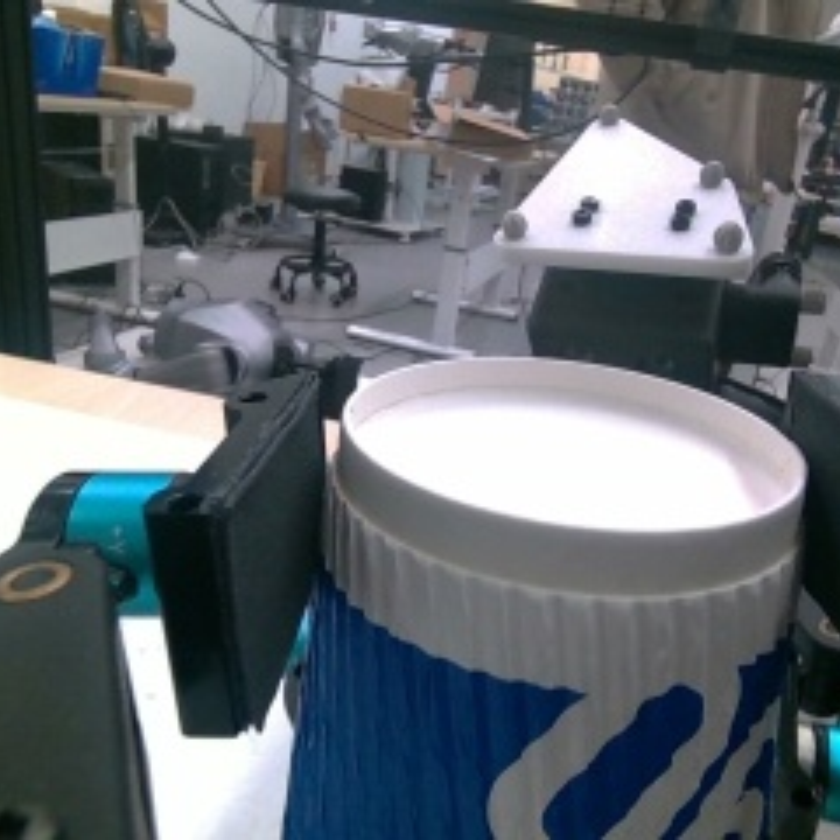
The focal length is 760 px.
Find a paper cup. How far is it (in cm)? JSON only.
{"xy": [554, 593], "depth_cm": 7.2}
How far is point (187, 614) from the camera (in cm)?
7.2
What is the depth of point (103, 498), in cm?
8.2
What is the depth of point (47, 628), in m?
0.061
